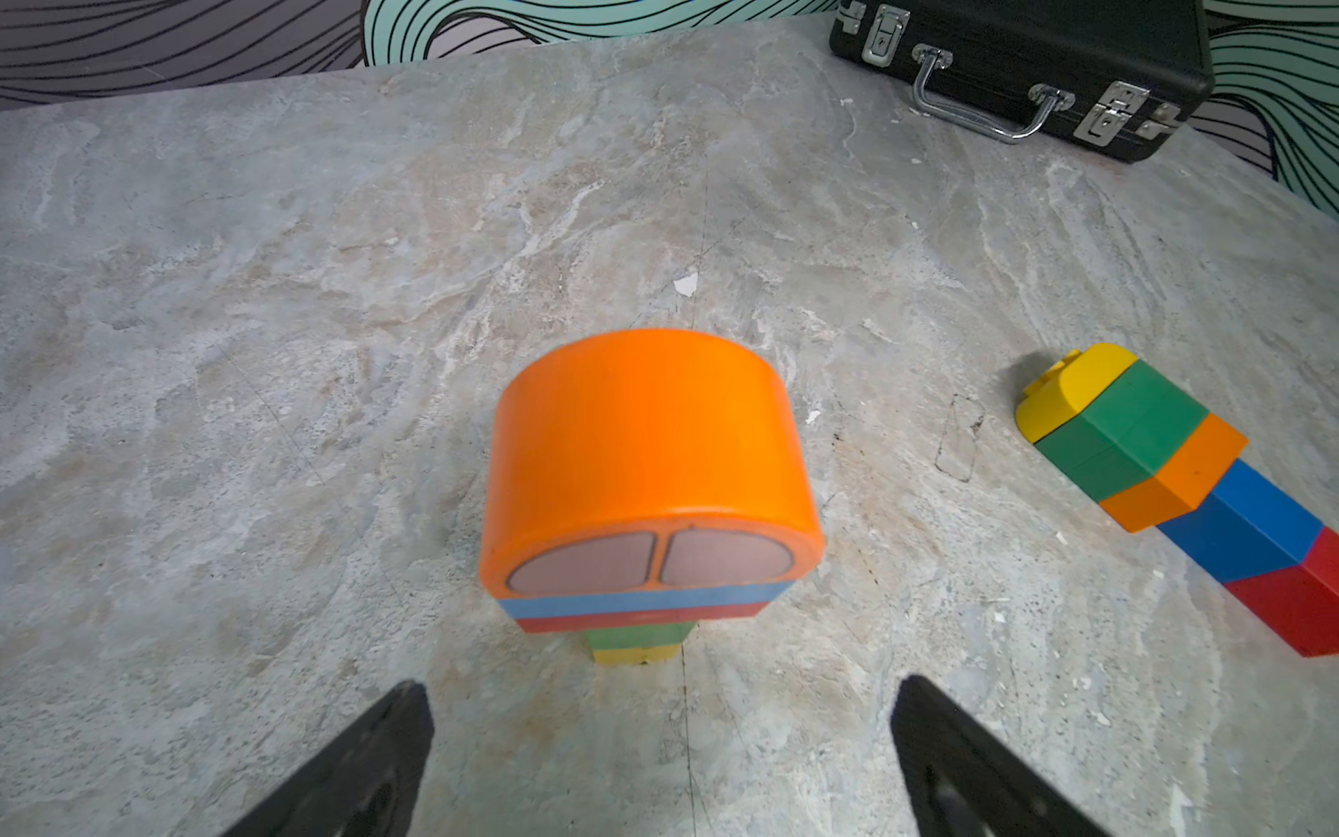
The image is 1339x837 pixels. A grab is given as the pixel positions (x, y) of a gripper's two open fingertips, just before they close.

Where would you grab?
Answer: [[443, 460], [856, 515]]

